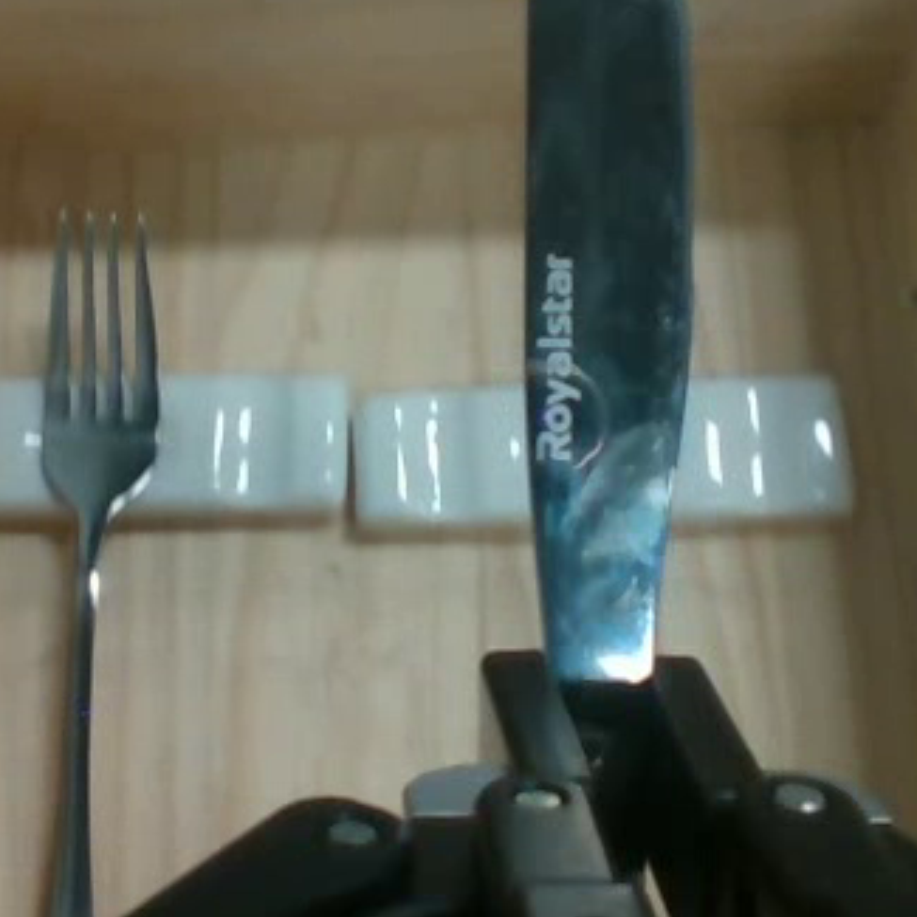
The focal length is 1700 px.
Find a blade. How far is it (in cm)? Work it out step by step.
Pixel: (605, 303)
Edge pixels: (526, 224), (689, 224)
Span in the image = 689 - 526 = 163 px
Real span ≈ 1.6 cm
Depth = focal length × real span / span in the image = 1700 × 1.6 / 163 = 16.7 cm
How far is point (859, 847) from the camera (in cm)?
12.7
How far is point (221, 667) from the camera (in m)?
0.401
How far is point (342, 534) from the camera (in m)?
0.411
